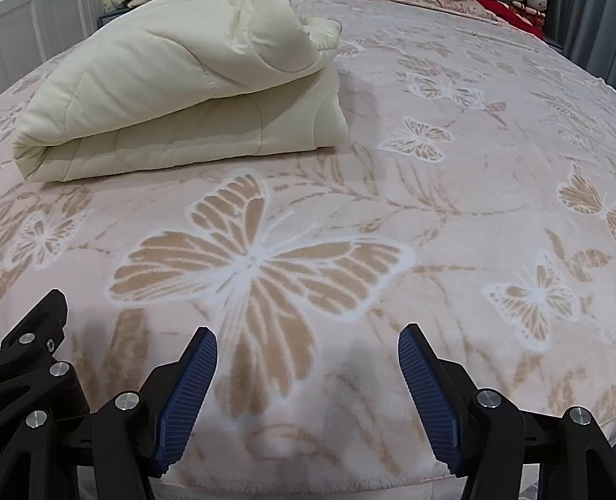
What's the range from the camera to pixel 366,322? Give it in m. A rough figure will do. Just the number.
0.15
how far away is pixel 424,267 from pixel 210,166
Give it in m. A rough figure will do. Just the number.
0.16
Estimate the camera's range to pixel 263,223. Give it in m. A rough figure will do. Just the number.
0.19
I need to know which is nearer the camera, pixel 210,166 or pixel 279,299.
pixel 279,299
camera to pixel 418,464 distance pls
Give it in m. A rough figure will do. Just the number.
0.11
